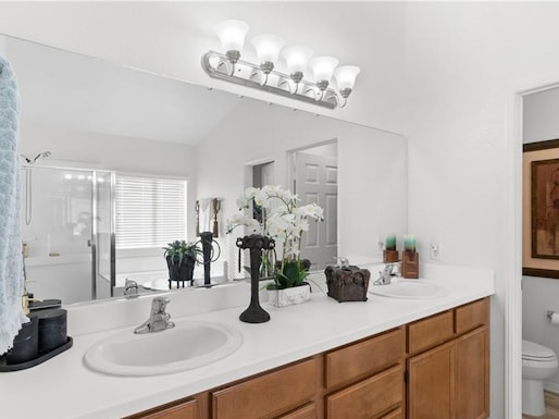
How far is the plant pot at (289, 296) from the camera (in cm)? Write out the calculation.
Endpoints: (267, 299), (311, 293)
True size ≈ 20.9 cm
Size in pixels = sqrt((311 - 267)^2 + (299 - 293)^2) = 44 px
Focal length ≈ 360 px
Depth = focal length * true size / size in pixels = 360 * 20.9 / 44 = 171.0 cm
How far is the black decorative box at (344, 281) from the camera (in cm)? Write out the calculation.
Endpoints: (325, 281), (369, 281)
True size ≈ 22.2 cm
Size in pixels = 369 - 325 = 44 px
Depth = focal length * true size / size in pixels = 360 * 22.2 / 44 = 181.6 cm
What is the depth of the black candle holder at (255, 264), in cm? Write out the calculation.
Endpoints: (255, 233), (255, 323)
True size ≈ 37.3 cm
Size in pixels = 323 - 233 = 90 px
Depth = focal length * true size / size in pixels = 360 * 37.3 / 90 = 149.2 cm
